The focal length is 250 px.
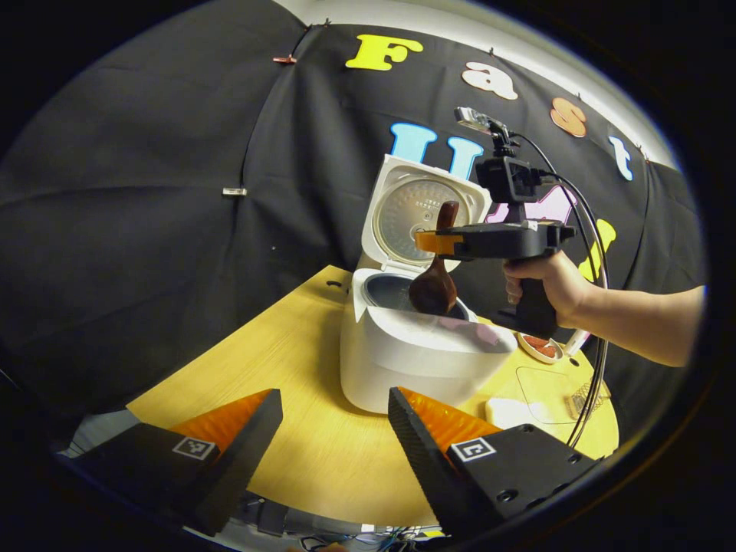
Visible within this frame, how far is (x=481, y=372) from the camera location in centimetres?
29.1

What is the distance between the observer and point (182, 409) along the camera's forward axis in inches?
8.57

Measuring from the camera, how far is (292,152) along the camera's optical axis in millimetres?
800

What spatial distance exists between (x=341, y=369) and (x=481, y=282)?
0.719 meters

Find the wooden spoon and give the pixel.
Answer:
(434,280)

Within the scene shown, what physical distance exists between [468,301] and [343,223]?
591mm

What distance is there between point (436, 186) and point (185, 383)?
601mm

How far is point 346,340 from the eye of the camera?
377mm

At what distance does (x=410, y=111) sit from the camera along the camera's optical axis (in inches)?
28.49

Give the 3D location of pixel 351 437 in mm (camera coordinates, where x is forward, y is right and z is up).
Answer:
(282, -14, -264)

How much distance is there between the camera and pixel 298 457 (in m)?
0.224

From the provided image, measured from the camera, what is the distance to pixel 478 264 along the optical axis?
2.833 feet

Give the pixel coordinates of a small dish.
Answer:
(539, 346)

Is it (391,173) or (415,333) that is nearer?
(415,333)

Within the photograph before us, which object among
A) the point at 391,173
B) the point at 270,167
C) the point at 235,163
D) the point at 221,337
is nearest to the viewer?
the point at 391,173

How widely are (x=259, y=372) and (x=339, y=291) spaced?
1.385 feet

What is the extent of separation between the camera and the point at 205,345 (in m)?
0.870

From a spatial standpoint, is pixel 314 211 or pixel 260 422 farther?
pixel 314 211

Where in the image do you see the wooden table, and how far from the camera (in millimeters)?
(270, 360), 387 millimeters

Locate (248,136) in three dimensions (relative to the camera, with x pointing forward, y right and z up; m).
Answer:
(0.708, -0.426, 0.611)
